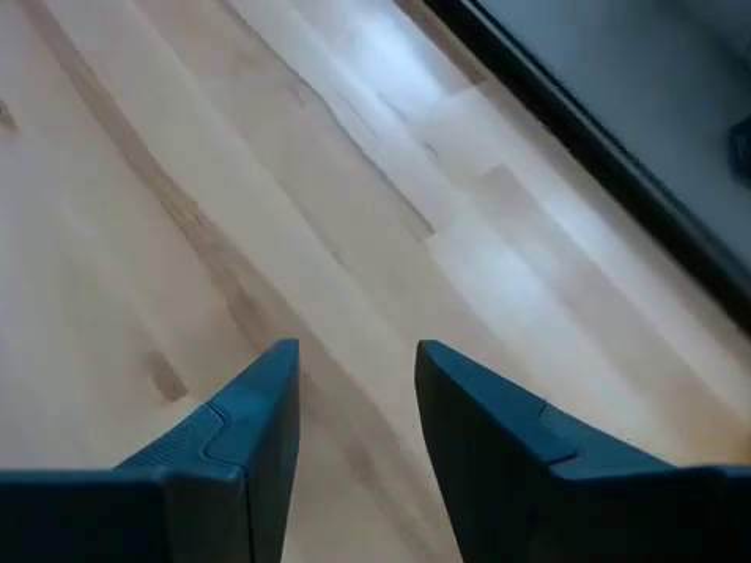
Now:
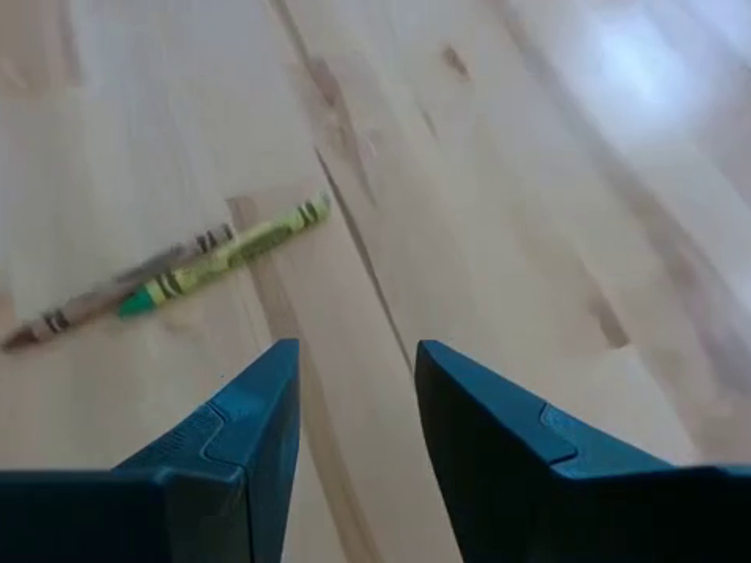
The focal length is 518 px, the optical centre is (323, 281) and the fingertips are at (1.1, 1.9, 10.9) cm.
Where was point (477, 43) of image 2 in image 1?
[32, 92]
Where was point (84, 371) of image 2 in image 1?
out of view
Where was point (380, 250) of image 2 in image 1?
out of view
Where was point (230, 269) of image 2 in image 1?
out of view
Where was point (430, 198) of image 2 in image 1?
out of view
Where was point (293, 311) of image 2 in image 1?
out of view
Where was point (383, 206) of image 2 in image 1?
out of view
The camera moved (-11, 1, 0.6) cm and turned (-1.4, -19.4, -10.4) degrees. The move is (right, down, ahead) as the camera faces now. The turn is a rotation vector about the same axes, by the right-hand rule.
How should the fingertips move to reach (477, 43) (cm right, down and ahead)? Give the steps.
In image 1: (32, 92)
Lens distortion: small
Corrected for the turn = (32, 92) rotated by (1.4, 19.4, 10.4) degrees = (264, 69)
Shift in x = 264 - 477 = -213 px
Pixels from centre = 264 - 323 = -59 px
Depth = (focal length * move right - pixels from centre * move ahead) / shift = (518 * (-11) - (-59) * 0.6) / (-213) = (-5698 - (-35.4)) / (-213) = -5662.6 / (-213) = 26.6 cm
Right of the camera: about 8.0 cm
Down from the camera: about -12.4 cm
From the fingertips = (right, down, depth) - fingertips = (8.0, -12.4, 26.6) - (1.1, 1.9, 10.9) = (6.9, -14.3, 15.7) cm
If I closed now, would that point be between the fingertips? no
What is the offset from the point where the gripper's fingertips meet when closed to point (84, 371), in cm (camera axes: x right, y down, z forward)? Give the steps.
In image 1: out of view, so can't triangulate
Depth: about 18.2 cm
Right of the camera = (x - centre x) * depth / focal length = (84 - 323) * 18.2 / 518 = -8.4 cm
Down from the camera = (y - centre y) * depth / focal length = (371 - 281) * 18.2 / 518 = 3.2 cm
From the fingertips = (right, down, depth) - fingertips = (-8.4, 3.2, 18.2) - (1.1, 1.9, 10.9) = (-9.5, 1.3, 7.3) cm
If I closed now, would that point be between the fingertips? no
